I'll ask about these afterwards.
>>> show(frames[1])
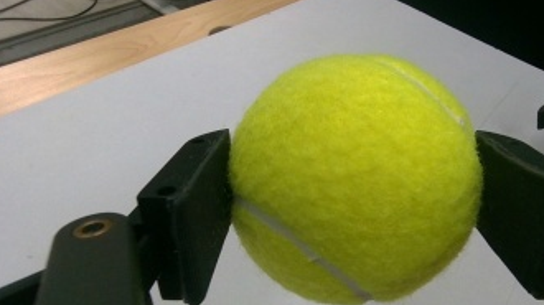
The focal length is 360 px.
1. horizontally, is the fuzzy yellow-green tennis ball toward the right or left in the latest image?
Right.
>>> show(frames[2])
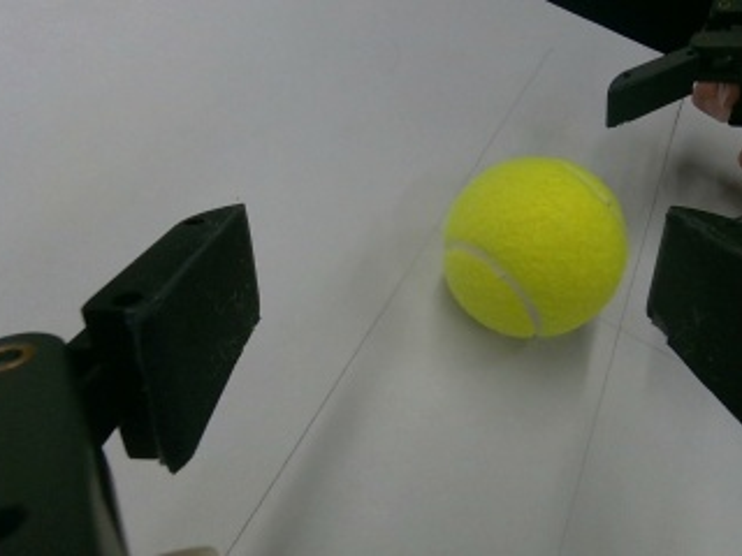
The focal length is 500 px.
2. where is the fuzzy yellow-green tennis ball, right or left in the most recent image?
Right.
